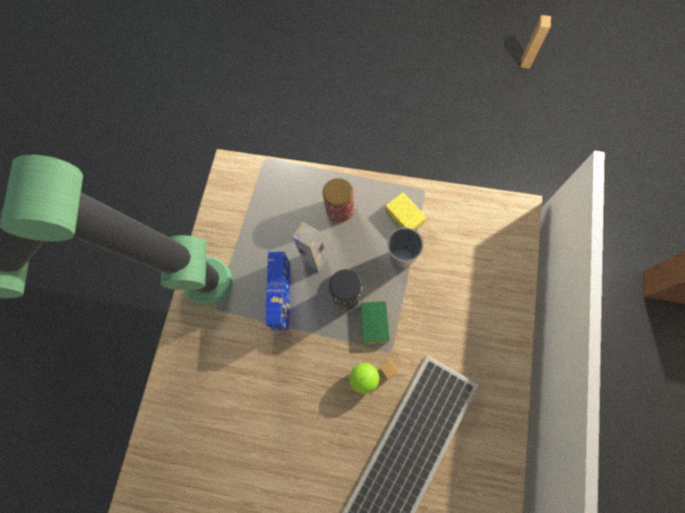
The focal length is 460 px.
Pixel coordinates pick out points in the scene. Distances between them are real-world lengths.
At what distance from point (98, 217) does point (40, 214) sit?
104mm

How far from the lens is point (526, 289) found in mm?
1101

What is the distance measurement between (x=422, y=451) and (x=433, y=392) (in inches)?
4.99

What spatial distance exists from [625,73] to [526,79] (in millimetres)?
448

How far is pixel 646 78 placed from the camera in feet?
6.757

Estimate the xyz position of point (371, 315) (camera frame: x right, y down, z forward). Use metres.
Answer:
(0.068, 0.140, 1.074)

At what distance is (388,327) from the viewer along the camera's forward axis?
1.064 metres

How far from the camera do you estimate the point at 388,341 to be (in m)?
1.067

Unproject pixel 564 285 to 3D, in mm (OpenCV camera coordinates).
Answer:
(493, 66, 1010)

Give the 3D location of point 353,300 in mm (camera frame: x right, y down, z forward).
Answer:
(24, 98, 1016)

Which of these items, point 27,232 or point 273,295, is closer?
point 27,232

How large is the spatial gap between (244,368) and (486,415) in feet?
1.854

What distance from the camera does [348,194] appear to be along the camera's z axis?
1076mm

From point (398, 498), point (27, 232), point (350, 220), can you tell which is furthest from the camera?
point (350, 220)

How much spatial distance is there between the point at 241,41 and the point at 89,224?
1.825 meters

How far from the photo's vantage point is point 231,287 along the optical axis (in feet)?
3.708

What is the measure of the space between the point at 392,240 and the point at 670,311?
1.345 m

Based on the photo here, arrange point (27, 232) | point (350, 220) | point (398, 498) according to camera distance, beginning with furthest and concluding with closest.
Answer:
point (350, 220) → point (398, 498) → point (27, 232)

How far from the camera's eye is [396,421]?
1.012 m

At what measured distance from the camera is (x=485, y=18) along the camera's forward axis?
2.199 metres

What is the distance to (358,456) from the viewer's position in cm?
100.6

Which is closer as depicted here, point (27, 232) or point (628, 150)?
point (27, 232)
